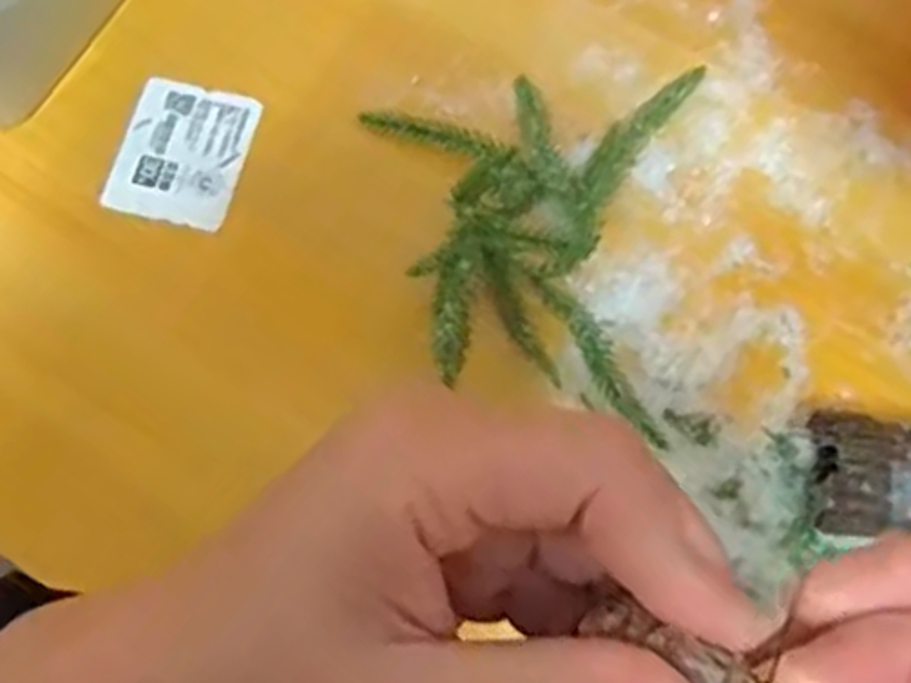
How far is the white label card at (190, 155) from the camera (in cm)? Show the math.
Opposite edges: (202, 86), (156, 221)
Physical size ≈ 5.5 cm
Size in the image = √((202 − 156)² + (221 − 86)²) = 143 px
Focal length ≈ 1150 px
Depth = focal length × physical size ÷ size in the image = 1150 × 5.5 ÷ 143 = 44.2 cm
